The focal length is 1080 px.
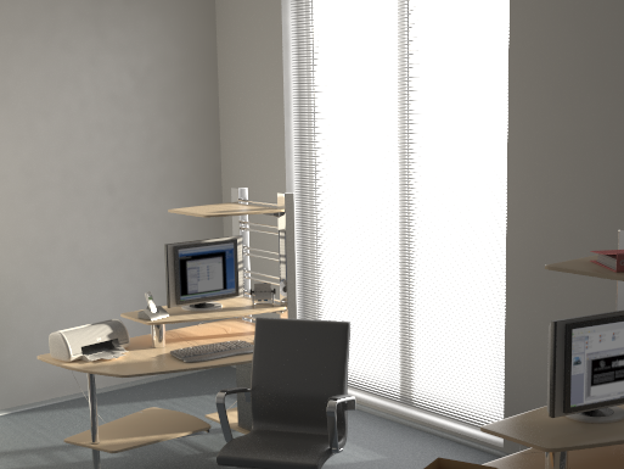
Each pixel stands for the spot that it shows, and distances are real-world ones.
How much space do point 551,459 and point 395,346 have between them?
3.17m

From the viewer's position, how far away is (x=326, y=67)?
7.34 metres

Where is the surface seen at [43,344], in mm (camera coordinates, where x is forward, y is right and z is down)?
(7479, -1897, 772)

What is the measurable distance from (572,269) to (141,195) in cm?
430

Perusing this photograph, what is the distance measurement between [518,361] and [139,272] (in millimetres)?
3018

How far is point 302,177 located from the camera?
7790 millimetres

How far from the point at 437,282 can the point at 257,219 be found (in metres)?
1.68

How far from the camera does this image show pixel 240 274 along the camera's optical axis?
21.3ft

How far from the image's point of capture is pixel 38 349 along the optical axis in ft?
24.5

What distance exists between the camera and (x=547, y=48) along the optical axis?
586 centimetres

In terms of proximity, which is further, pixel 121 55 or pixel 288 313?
pixel 121 55

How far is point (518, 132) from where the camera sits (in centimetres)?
607

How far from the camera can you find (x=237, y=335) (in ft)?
21.0

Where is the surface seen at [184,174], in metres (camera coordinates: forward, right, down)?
(8.10, -0.96, -0.45)

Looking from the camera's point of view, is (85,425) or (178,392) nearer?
(85,425)

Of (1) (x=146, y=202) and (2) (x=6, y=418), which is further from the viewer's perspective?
(1) (x=146, y=202)

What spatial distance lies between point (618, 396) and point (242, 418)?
2.81 meters

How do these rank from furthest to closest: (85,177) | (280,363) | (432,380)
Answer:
(85,177)
(432,380)
(280,363)

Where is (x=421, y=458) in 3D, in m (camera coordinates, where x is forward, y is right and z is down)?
(6.38, 0.64, 1.32)

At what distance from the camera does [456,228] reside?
6.58 m

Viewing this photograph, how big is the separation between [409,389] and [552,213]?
1.71m

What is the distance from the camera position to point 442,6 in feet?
21.8

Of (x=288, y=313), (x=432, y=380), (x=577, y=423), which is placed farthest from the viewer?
(x=432, y=380)
